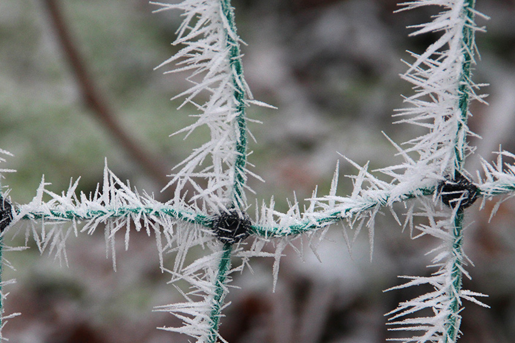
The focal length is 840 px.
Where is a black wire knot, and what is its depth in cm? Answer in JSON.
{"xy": [231, 226], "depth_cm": 23.9}
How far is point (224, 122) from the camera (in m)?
0.237
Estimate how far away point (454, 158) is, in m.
0.232
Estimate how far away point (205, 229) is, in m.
0.240
